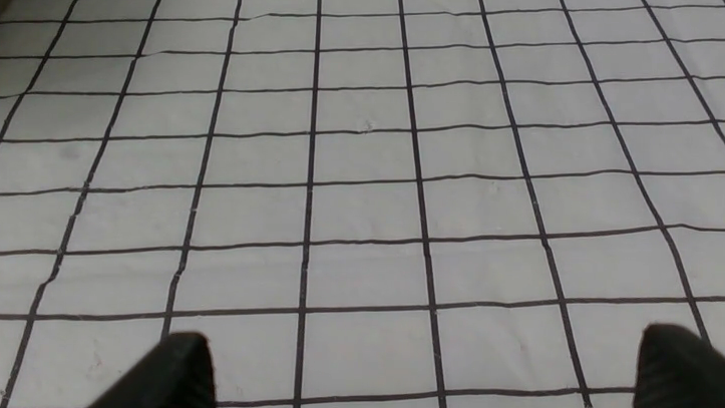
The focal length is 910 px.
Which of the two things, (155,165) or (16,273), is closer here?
(16,273)

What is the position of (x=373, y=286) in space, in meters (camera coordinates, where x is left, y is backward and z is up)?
(-0.004, -0.346, -0.031)

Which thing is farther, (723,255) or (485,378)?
(723,255)

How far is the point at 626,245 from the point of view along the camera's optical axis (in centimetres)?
35.9

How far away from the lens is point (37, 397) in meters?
0.310

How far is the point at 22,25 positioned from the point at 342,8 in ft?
0.586

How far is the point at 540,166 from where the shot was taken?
40.2 cm

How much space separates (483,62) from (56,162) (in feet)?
0.710

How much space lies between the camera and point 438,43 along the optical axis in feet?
1.605

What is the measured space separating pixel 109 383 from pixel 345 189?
129 mm

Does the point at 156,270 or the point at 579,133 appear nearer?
the point at 156,270

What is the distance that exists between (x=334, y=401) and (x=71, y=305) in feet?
0.357

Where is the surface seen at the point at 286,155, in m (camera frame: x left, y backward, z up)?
(0.034, -0.413, 0.022)

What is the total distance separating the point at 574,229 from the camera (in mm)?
368

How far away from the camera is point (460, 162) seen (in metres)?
0.405

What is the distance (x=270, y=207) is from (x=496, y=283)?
102 millimetres

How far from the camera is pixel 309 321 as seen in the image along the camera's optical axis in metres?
0.332

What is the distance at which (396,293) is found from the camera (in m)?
0.343

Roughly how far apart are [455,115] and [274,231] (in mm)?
115

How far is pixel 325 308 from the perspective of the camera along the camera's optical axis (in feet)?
1.104

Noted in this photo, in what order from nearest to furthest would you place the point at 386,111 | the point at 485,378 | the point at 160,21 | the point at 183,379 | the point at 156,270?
the point at 183,379
the point at 485,378
the point at 156,270
the point at 386,111
the point at 160,21

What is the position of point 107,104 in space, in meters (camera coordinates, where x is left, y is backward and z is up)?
(0.125, -0.450, 0.049)

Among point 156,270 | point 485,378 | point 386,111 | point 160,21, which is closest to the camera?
point 485,378
